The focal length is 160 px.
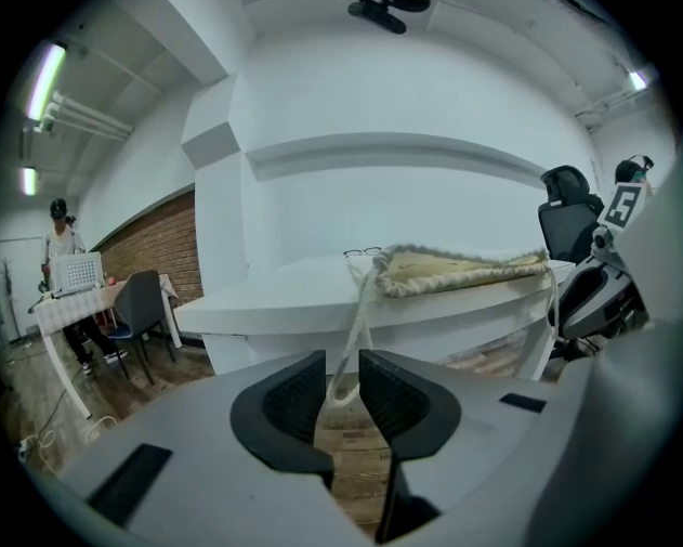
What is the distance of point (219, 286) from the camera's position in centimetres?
94.8

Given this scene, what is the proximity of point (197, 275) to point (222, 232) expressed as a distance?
629 millimetres

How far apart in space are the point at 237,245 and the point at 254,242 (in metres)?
0.117

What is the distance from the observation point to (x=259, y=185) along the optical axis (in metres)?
1.006

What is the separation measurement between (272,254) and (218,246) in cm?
36.8

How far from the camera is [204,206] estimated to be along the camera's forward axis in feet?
2.821

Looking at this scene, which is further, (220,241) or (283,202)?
(283,202)

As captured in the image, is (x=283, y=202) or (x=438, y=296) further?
(x=283, y=202)

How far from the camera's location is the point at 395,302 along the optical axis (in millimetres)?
134

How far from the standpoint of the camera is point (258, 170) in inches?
38.69

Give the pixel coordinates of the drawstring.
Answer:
(358, 312)

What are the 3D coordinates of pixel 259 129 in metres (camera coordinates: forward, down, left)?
(0.799, -0.959, 0.547)

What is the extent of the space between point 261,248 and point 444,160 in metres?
1.477

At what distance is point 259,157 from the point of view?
3.003 ft

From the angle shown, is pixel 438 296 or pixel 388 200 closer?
pixel 438 296

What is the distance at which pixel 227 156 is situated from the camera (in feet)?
2.626

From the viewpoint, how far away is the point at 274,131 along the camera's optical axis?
805 mm

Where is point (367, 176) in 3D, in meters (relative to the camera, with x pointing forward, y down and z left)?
(0.993, -0.655, -0.176)

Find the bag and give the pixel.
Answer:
(461, 270)
